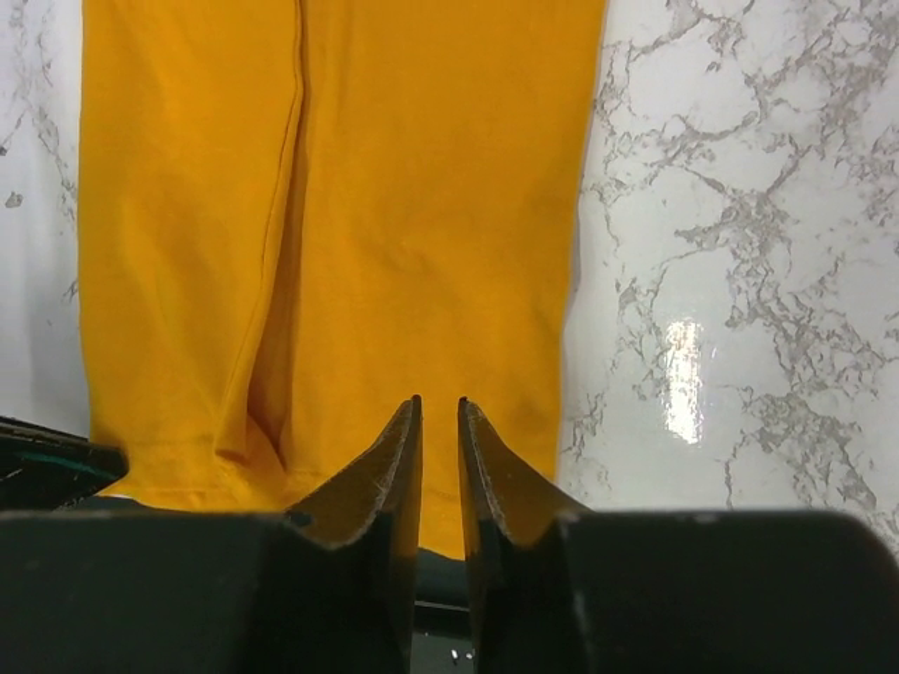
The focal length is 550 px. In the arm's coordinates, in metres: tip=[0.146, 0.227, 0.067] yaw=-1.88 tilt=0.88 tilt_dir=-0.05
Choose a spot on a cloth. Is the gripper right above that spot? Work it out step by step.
Cloth: pixel (326, 218)
Going straight down, the gripper lands at: (482, 392)
Offset right in the picture ≈ -0.061 m
Offset up in the picture ≈ 0.066 m
Picture right, in the arm's axes = (cos(yaw), sin(yaw)) = (cos(-1.88), sin(-1.88)) = (-0.304, -0.953)
Picture up, in the arm's axes = (-sin(yaw), cos(yaw)) = (0.953, -0.304)
Move = offset right * picture right + offset up * picture up = -0.061 * (-0.304, -0.953) + 0.066 * (0.953, -0.304) = (0.081, 0.038) m
Goal = tip + move = (0.146, 0.227) + (0.081, 0.038) = (0.227, 0.265) m
Length of the move = sqrt(0.081^2 + 0.038^2) = 0.089 m
Lined up (within 0.02 m)? 0.089 >= 0.02, so no
